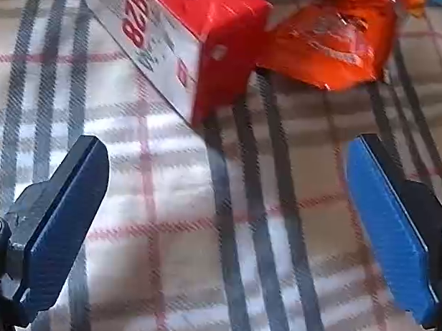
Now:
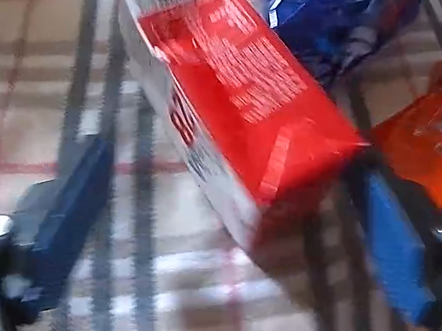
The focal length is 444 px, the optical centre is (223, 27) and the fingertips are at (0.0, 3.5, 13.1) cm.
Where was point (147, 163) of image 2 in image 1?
[83, 55]
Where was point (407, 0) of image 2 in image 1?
out of view
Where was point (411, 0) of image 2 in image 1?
out of view
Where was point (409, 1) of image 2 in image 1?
out of view
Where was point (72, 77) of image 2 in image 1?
out of view
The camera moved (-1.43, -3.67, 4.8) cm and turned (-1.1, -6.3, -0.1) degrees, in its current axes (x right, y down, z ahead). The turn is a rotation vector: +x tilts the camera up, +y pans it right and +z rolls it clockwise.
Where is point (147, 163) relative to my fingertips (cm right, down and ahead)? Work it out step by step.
Match in image 1: (83, 55)
Lens distortion: small
Without the rotation = (83, 55) rotated by (1.1, 6.3, 0.1) degrees = (135, 46)
Shift in y = 46 - 163 = -117 px
Pixels from centre = 46 - 27 = 19 px
Depth = (focal length · move down - pixels from centre · move ahead) / shift = (444 · (-3.67) - 19 · 4.8) / (-117) = (-1629.48 - 91.2) / (-117) = -1720.68 / (-117) = 14.7 cm
Right of the camera ≈ -2.6 cm
Down from the camera ≈ 4.7 cm
Offset = (right, down, depth) - fingertips = (-2.6, 4.7, 14.7) - (0.0, 3.5, 13.1) = (-2.6, 1.2, 1.6) cm
Is that point where the fingertips would close? maybe
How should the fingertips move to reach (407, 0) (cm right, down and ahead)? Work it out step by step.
Match in image 1: out of view, so can't triangulate
Estimated depth ≈ 15.0 cm
Right of the camera ≈ 6.6 cm
Down from the camera ≈ -1.0 cm
Offset = (right, down, depth) - fingertips = (6.6, -1.0, 15.0) - (0.0, 3.5, 13.1) = (6.6, -4.5, 1.9) cm
Is that point where the fingertips would close? no
